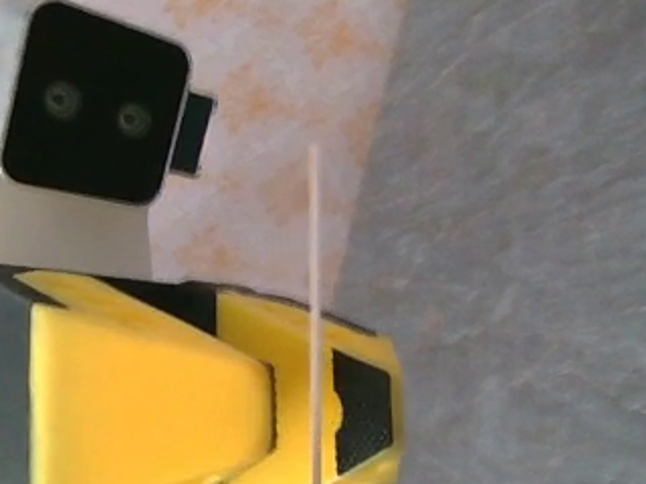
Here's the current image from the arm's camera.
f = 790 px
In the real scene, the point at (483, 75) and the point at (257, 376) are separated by 42.0 centimetres, point to point.
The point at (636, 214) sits 35.7 centimetres from the camera.
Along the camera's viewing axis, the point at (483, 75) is 50.7 centimetres out.
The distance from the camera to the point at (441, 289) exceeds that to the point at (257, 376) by 38.2 centimetres.
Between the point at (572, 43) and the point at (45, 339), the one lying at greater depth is the point at (572, 43).
